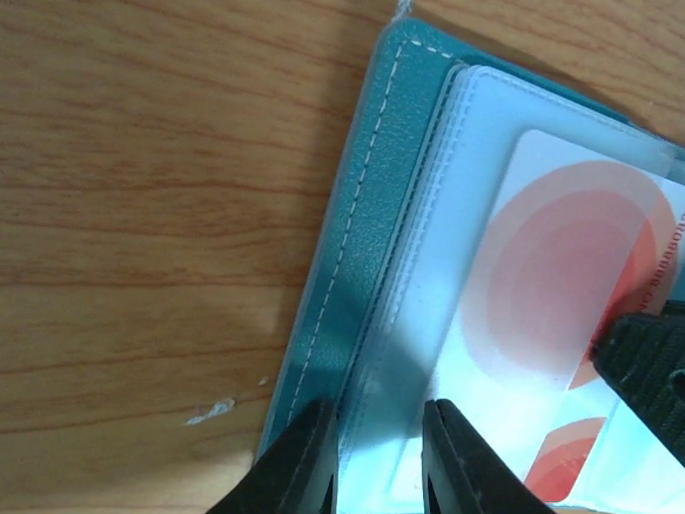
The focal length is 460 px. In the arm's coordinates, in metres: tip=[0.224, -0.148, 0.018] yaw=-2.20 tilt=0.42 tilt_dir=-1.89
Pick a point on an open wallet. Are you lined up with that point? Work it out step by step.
Open wallet: pixel (380, 188)
Where the gripper would land: (378, 427)
Offset right in the image ≈ 0.001 m
Offset up in the image ≈ 0.049 m
Image right, in the arm's axes = (cos(yaw), sin(yaw)) = (cos(-2.20), sin(-2.20)) = (-0.589, -0.808)
Image up, in the arm's axes = (-sin(yaw), cos(yaw)) = (0.808, -0.589)
Move = offset right × image right + offset up × image up = 0.001 × (-0.589, -0.808) + 0.049 × (0.808, -0.589) = (0.039, -0.030) m
Target = tip + move = (0.224, -0.148) + (0.039, -0.030) = (0.263, -0.178) m
Distance to move = √(0.039² + (-0.030)²) = 0.049 m
Lined up (within 0.02 m)? 0.049 ≥ 0.02, so no
